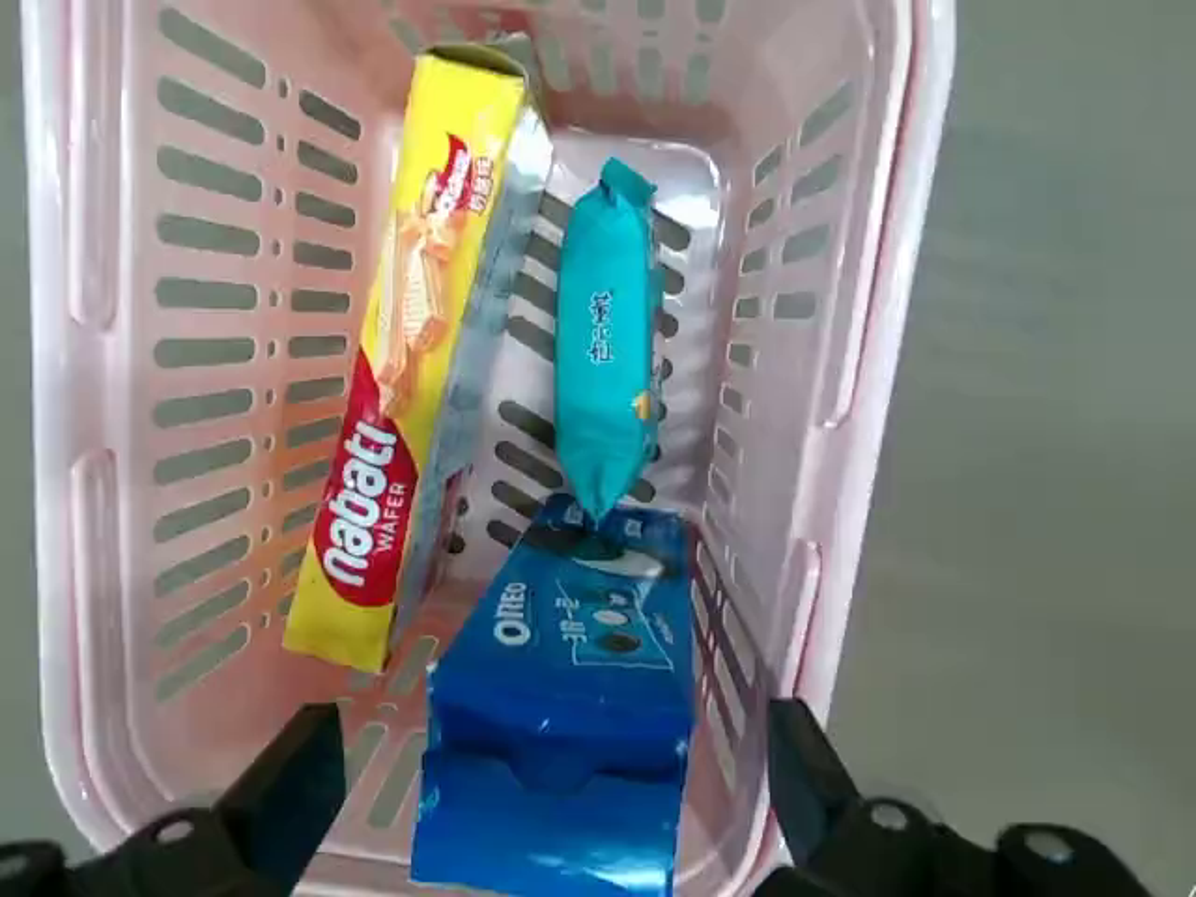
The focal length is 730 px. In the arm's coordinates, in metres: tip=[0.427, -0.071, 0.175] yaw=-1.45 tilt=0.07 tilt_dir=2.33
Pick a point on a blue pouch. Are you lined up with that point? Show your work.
Blue pouch: pixel (561, 750)
Where the gripper would land: (560, 705)
Error right in the picture ≈ 0.000 m
Error up in the picture ≈ -0.009 m
Picture right, in the arm's axes = (cos(yaw), sin(yaw)) = (cos(-1.45), sin(-1.45)) = (0.121, -0.993)
Picture up, in the arm's axes = (-sin(yaw), cos(yaw)) = (0.993, 0.121)
Move = error right × picture right + error up × picture up = 0.000 × (0.121, -0.993) + (-0.009) × (0.993, 0.121) = (-0.009, -0.001) m
Target = tip + move = (0.427, -0.071) + (-0.009, -0.001) = (0.418, -0.072) m
Distance to move = √((-0.009)² + (-0.001)²) = 0.009 m
Lined up (within 0.02 m)? 0.009 < 0.02, so yes
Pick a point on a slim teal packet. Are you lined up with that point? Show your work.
Slim teal packet: pixel (612, 365)
Where the gripper would land: (560, 705)
Error right in the picture ≈ 0.005 m
Error up in the picture ≈ 0.068 m
Picture right, in the arm's axes = (cos(yaw), sin(yaw)) = (cos(-1.45), sin(-1.45)) = (0.121, -0.993)
Picture up, in the arm's axes = (-sin(yaw), cos(yaw)) = (0.993, 0.121)
Move = error right × picture right + error up × picture up = 0.005 × (0.121, -0.993) + 0.068 × (0.993, 0.121) = (0.068, 0.003) m
Target = tip + move = (0.427, -0.071) + (0.068, 0.003) = (0.495, -0.068) m
Distance to move = √(0.068² + 0.003²) = 0.068 m
Lined up (within 0.02 m)? 0.068 ≥ 0.02, so no
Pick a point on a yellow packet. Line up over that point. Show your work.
Yellow packet: pixel (400, 460)
Where the gripper would land: (560, 705)
Error right in the picture ≈ -0.059 m
Error up in the picture ≈ 0.040 m
Picture right, in the arm's axes = (cos(yaw), sin(yaw)) = (cos(-1.45), sin(-1.45)) = (0.121, -0.993)
Picture up, in the arm's axes = (-sin(yaw), cos(yaw)) = (0.993, 0.121)
Move = error right × picture right + error up × picture up = -0.059 × (0.121, -0.993) + 0.040 × (0.993, 0.121) = (0.033, 0.063) m
Target = tip + move = (0.427, -0.071) + (0.033, 0.063) = (0.460, -0.008) m
Distance to move = √(0.033² + 0.063²) = 0.071 m
Lined up before the move (within 0.02 m)? 0.071 ≥ 0.02, so no
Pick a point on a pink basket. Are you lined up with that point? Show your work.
Pink basket: pixel (111, 376)
Where the gripper would land: (560, 705)
Error right in the picture ≈ -0.117 m
Error up in the picture ≈ 0.070 m
Picture right, in the arm's axes = (cos(yaw), sin(yaw)) = (cos(-1.45), sin(-1.45)) = (0.121, -0.993)
Picture up, in the arm's axes = (-sin(yaw), cos(yaw)) = (0.993, 0.121)
Move = error right × picture right + error up × picture up = -0.117 × (0.121, -0.993) + 0.070 × (0.993, 0.121) = (0.055, 0.125) m
Target = tip + move = (0.427, -0.071) + (0.055, 0.125) = (0.482, 0.054) m
Distance to move = √(0.055² + 0.125²) = 0.137 m
Lined up (within 0.02 m)? 0.137 ≥ 0.02, so no
